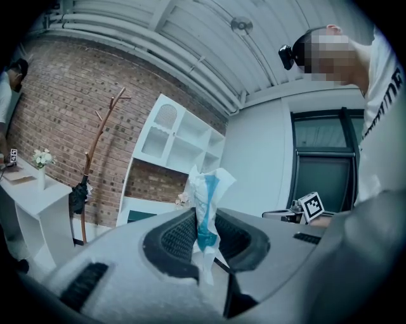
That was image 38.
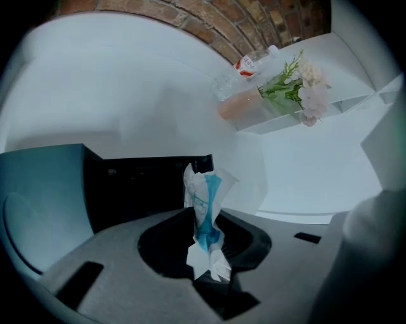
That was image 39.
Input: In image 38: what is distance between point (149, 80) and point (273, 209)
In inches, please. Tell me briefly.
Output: The distance separating point (149, 80) and point (273, 209) is roughly 85.4 in.
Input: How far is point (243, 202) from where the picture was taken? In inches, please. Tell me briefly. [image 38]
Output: In camera coordinates, point (243, 202) has a depth of 44.8 in.
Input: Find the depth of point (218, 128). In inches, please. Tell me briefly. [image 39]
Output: Measured from the camera, point (218, 128) is 10.3 in away.
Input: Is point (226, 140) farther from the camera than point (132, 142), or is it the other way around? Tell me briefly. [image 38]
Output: Given point (226, 140) and point (132, 142), the farther one from the lens is point (226, 140).
